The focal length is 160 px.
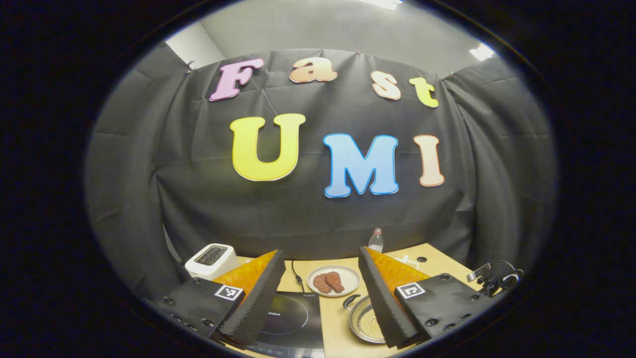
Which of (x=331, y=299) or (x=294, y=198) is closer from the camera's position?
(x=331, y=299)

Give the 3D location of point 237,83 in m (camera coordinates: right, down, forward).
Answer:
(-0.449, -0.620, 0.642)

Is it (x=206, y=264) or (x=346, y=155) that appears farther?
(x=346, y=155)

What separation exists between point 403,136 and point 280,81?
0.72m

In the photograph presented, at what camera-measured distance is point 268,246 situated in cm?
67.0

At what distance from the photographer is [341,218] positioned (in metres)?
0.68

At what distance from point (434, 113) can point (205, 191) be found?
141.2cm

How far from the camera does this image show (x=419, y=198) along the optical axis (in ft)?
2.29

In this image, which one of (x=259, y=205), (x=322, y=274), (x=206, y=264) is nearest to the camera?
(x=206, y=264)

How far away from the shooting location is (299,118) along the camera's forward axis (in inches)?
26.08

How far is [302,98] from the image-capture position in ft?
2.20

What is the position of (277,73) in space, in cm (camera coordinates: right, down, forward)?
(-22.3, -68.2, 67.3)

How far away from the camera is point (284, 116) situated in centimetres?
65.5

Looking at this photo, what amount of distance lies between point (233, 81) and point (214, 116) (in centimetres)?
27.7

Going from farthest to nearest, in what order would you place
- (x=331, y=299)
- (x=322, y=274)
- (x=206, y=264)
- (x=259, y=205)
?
(x=259, y=205)
(x=322, y=274)
(x=331, y=299)
(x=206, y=264)

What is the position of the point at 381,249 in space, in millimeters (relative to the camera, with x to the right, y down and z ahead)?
(269, 325, 564)

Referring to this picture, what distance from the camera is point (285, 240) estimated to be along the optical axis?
67.2 cm

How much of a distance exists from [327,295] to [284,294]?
15.1cm

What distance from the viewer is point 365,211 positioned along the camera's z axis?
685mm

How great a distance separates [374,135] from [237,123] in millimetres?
655

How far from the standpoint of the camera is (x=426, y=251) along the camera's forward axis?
2.026ft

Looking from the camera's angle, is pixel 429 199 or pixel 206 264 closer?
pixel 206 264

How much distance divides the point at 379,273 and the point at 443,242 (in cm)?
109.3
